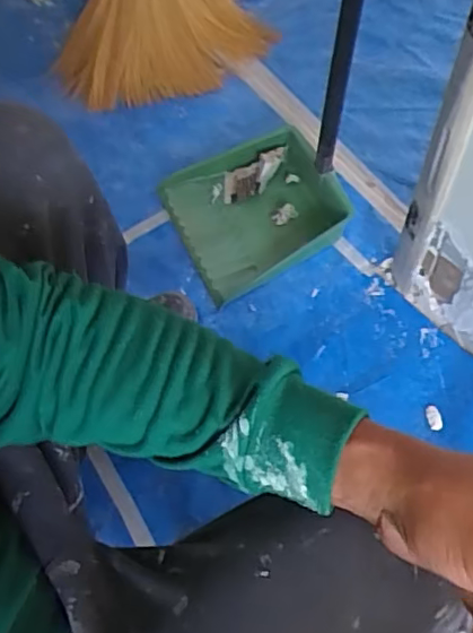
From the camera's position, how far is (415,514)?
301mm

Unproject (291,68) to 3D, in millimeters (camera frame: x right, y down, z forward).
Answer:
(119, -532, 1409)

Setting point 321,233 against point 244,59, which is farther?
point 244,59

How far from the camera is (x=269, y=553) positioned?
374 millimetres

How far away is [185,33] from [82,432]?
1.16 meters

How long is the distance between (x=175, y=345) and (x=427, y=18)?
4.236 ft

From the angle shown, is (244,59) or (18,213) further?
(244,59)

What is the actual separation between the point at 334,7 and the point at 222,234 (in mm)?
712

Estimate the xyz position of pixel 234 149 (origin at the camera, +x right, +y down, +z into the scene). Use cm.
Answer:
(-0.4, -30.5, 119.3)

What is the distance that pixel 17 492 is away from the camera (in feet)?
1.54

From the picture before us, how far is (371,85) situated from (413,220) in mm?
554

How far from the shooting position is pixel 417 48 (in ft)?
4.59

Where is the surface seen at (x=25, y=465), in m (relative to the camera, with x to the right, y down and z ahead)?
(-0.157, 0.110, 0.472)

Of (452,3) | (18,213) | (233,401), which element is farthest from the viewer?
(452,3)

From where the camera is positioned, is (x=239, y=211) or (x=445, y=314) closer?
(x=445, y=314)

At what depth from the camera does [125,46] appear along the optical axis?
1324 mm

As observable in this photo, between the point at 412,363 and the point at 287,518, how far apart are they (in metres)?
0.69

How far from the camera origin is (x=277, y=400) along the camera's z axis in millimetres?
354

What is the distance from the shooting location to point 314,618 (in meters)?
0.35

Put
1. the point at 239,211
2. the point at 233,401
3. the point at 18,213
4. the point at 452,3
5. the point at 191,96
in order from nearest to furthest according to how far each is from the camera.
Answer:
the point at 233,401, the point at 18,213, the point at 239,211, the point at 191,96, the point at 452,3

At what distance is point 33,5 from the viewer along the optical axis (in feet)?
4.95

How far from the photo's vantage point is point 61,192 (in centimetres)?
50.7

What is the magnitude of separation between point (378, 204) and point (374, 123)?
0.737 feet
